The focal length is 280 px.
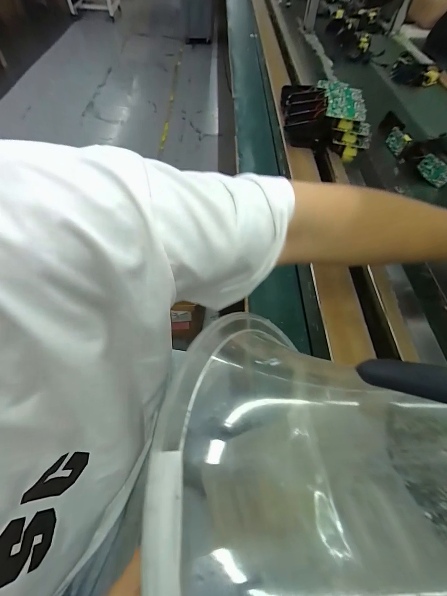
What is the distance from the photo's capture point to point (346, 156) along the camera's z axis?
20.51 inches

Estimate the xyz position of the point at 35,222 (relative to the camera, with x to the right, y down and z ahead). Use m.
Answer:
(-0.090, -0.036, 0.132)

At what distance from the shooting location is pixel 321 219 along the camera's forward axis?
24.9cm

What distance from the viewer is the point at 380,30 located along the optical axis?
111.0 centimetres

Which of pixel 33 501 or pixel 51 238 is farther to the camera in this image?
pixel 33 501

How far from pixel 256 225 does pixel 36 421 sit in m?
0.207

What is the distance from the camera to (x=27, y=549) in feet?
0.736

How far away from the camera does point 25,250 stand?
132 mm

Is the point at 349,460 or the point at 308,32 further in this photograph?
the point at 308,32

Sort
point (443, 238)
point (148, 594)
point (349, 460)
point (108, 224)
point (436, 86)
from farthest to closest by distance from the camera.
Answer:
point (436, 86), point (443, 238), point (108, 224), point (349, 460), point (148, 594)

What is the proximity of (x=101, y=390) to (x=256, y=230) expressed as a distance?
178 mm

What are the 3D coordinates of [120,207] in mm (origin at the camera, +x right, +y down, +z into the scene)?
(-59, -53, 158)

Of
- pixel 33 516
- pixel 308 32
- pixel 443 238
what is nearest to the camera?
pixel 33 516

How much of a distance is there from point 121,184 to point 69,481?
27.4cm

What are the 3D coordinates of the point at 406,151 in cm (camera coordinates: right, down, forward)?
(39.5, -31.9, 58.7)

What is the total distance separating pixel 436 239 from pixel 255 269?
0.181 metres

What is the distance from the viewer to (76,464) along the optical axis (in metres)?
0.265

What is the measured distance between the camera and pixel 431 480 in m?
0.081

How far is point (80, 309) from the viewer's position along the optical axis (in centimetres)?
17.1

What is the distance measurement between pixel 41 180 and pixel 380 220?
26.4cm

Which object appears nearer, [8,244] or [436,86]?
[8,244]

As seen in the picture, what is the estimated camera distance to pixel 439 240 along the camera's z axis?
0.267m
